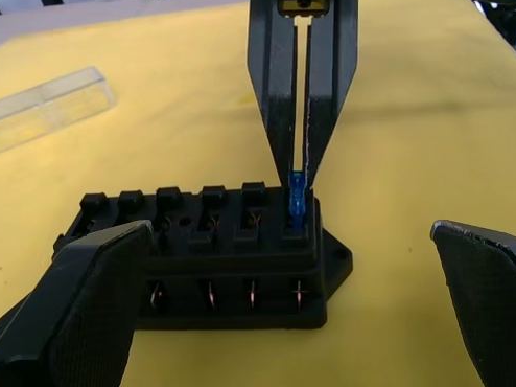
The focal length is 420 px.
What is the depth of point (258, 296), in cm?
13.2
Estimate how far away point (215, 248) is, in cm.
12.8
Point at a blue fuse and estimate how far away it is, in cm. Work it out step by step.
Position in the image: (297, 181)
Opposite edges: (297, 172), (297, 229)
Size in pixels = 229 - 172 = 57 px
Actual size: about 1.8 cm
Distance = focal length * actual size / size in pixels = 420 * 1.8 / 57 = 13.3 cm
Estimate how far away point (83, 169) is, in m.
0.24
